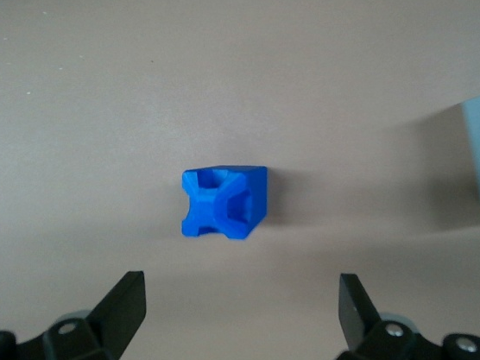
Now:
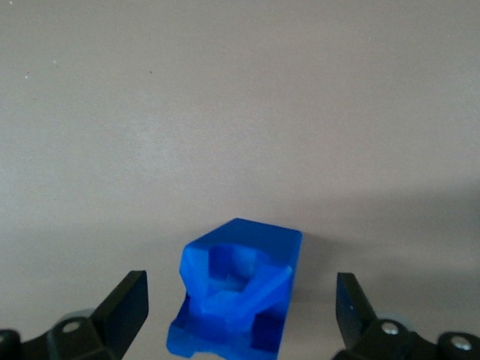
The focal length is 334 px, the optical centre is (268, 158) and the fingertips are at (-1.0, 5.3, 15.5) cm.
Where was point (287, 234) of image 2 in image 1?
[256, 168]
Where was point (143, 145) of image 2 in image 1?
[150, 115]
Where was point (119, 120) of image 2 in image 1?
[131, 98]
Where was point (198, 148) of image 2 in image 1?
[189, 114]
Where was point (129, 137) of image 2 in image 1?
[139, 110]
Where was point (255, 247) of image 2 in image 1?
[225, 168]
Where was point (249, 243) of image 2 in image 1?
[222, 168]
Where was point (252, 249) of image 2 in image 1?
[224, 169]
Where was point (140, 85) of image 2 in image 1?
[145, 72]
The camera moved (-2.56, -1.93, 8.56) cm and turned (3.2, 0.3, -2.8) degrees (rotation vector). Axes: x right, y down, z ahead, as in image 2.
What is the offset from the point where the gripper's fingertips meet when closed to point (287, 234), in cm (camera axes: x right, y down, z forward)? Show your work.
Match in image 1: (256, 168)
Lens distortion: small
Without the rotation = (256, 168) rotated by (-3.2, -0.3, 2.8) degrees = (253, 186)
Parallax in y = 186 − 234 = -48 px
Pixels from centre = 186 − 158 = 28 px
Depth = (focal length × move down − pixels from centre × move ahead) ÷ parallax = (334 × (-1.93) − 28 × 8.56) ÷ (-48) = (-644.62 − 239.68) ÷ (-48) = -884.3 ÷ (-48) = 18.4 cm
Right of the camera = (x − centre x) × depth ÷ focal length = (287 − 268) × 18.4 ÷ 334 = 1.0 cm
Down from the camera = (y − centre y) × depth ÷ focal length = (234 − 158) × 18.4 ÷ 334 = 4.2 cm
From the fingertips = (right, down, depth) − fingertips = (1.0, 4.2, 18.4) − (-1.0, 5.3, 15.5) = (2.0, -1.1, 2.9) cm
Would closing now pinch that exact spot? no
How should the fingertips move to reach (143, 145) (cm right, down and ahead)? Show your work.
Match in image 1: (150, 115)
Lens distortion: small
Without the rotation = (150, 115) rotated by (-3.2, -0.3, 2.8) degrees = (151, 128)
Parallax in y = 128 − 145 = -17 px
Pixels from centre = 128 − 158 = -30 px
Depth = (focal length × move down − pixels from centre × move ahead) ÷ parallax = (334 × (-1.93) − (-30) × 8.56) ÷ (-17) = (-644.62 − (-256.8)) ÷ (-17) = -387.82 ÷ (-17) = 22.8 cm
Right of the camera = (x − centre x) × depth ÷ focal length = (143 − 268) × 22.8 ÷ 334 = -8.5 cm
Down from the camera = (y − centre y) × depth ÷ focal length = (145 − 158) × 22.8 ÷ 334 = -0.9 cm
From the fingertips = (right, down, depth) − fingertips = (-8.5, -0.9, 22.8) − (-1.0, 5.3, 15.5) = (-7.5, -6.2, 7.3) cm
Would closing now pinch that exact spot? no
